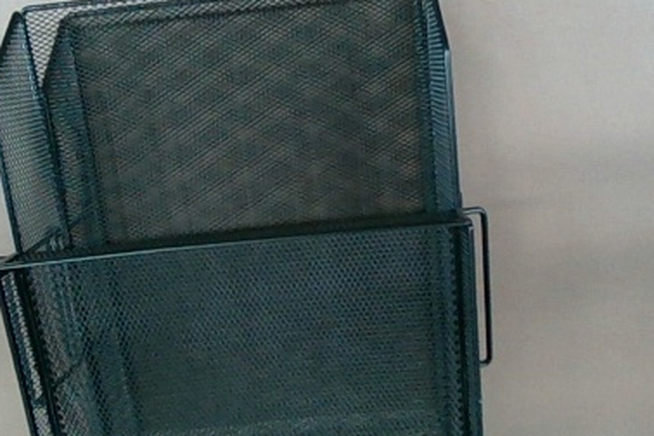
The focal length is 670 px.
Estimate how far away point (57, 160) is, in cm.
42.5
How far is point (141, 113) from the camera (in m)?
0.472
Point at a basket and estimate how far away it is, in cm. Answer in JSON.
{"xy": [237, 281], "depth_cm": 49.8}
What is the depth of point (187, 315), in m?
0.504
